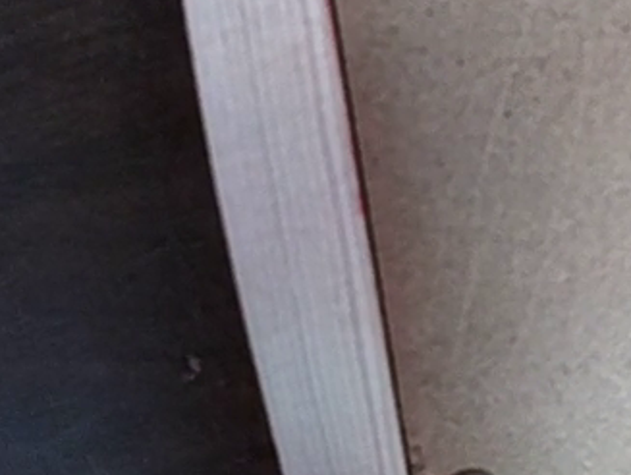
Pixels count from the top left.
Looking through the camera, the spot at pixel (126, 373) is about 3.8 inches away.
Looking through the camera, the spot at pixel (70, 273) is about 3.7 inches away.
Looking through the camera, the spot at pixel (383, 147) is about 3.3 inches away.
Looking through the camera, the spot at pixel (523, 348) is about 3.5 inches away.
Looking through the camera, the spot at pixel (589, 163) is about 3.2 inches away.
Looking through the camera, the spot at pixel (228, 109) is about 2.7 inches away.
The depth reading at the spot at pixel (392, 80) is 3.2 inches.
